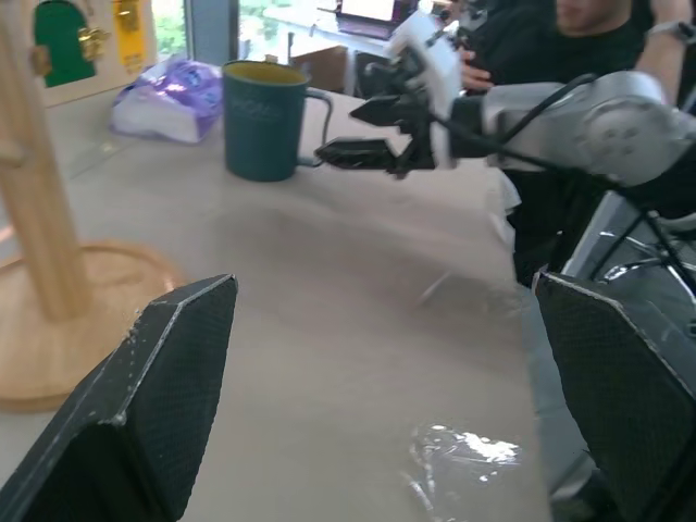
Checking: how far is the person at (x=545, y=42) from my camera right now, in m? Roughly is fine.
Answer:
0.87
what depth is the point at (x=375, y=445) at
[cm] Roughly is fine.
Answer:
21
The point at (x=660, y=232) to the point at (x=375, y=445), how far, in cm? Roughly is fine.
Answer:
28
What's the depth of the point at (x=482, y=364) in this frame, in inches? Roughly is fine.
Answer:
11
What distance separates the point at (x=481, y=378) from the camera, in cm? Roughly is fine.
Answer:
26
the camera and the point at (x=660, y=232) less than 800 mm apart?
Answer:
Yes.
